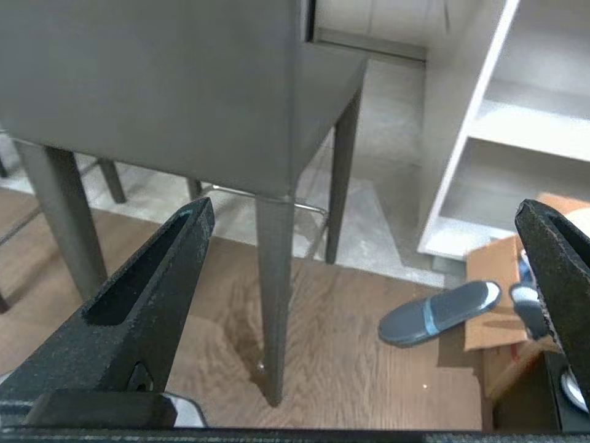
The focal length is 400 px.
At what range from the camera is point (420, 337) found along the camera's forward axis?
0.85 metres

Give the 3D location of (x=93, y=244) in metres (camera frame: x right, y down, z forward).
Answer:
(-0.325, 0.038, 0.687)

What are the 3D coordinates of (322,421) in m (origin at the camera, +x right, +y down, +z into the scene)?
(0.059, 0.399, 0.787)

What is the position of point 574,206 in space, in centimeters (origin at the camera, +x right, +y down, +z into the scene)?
(60.6, -3.3, 79.6)

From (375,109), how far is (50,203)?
5.007 ft

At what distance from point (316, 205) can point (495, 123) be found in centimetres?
62.5

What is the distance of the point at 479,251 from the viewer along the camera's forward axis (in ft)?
3.08

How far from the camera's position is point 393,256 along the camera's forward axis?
1.14 meters

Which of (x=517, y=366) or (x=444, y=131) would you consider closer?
(x=517, y=366)

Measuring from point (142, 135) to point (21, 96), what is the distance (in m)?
0.14

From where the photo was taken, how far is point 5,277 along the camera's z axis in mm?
1037

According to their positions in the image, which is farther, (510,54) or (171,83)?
(510,54)

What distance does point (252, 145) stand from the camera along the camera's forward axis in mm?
427

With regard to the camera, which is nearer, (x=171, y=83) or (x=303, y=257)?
(x=171, y=83)

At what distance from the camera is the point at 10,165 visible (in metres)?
1.36

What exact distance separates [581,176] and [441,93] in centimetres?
49.2

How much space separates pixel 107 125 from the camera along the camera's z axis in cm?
47.0

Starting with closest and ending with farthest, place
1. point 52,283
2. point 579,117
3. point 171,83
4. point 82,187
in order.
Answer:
point 171,83, point 82,187, point 579,117, point 52,283

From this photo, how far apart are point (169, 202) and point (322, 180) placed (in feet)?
1.66

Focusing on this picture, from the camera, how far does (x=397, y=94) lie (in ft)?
6.51

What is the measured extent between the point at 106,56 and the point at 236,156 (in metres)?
0.16

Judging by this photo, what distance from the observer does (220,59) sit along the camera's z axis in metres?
0.37

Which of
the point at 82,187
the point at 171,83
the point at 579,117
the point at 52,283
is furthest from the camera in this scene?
the point at 52,283
